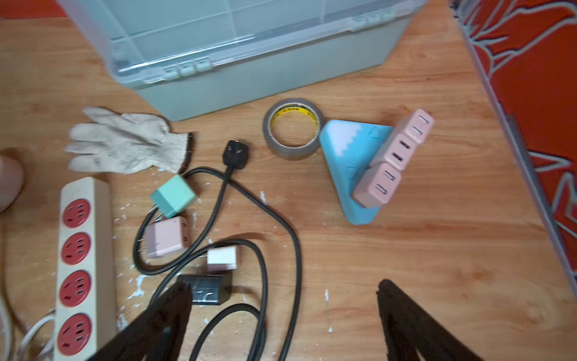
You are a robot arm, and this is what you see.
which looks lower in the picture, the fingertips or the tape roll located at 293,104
The fingertips are lower in the picture.
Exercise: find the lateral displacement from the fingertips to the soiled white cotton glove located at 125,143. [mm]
For the soiled white cotton glove located at 125,143: 247 mm left.
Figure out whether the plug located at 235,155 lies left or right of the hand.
Left, as far as I can tell.
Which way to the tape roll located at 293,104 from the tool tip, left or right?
right
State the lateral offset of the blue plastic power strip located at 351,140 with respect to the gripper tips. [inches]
Around 3.6 in right.
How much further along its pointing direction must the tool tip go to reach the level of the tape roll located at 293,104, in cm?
Looks like 28.7 cm.
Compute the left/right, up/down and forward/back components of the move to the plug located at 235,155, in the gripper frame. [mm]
The fingertips will meet the plug located at 235,155 after a gripper-frame move of 72 mm left, 21 mm down and 217 mm forward.
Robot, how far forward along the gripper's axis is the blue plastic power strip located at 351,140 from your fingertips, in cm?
Roughly 20.4 cm ahead of the tips.
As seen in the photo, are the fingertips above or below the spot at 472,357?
The fingertips appear above the spot at 472,357 in the photo.
